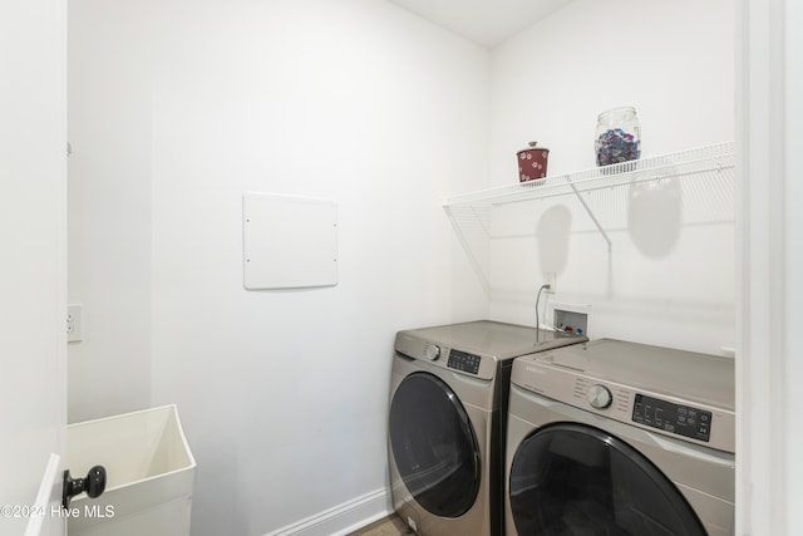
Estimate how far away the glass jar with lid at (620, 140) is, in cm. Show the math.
Endpoints: (618, 107), (618, 164)
Real span ≈ 22.5 cm
Span in the image = 164 - 107 = 57 px
Focal length ≈ 360 px
Distance from the camera = focal length · real span / span in the image = 360 · 22.5 / 57 = 142.1 cm
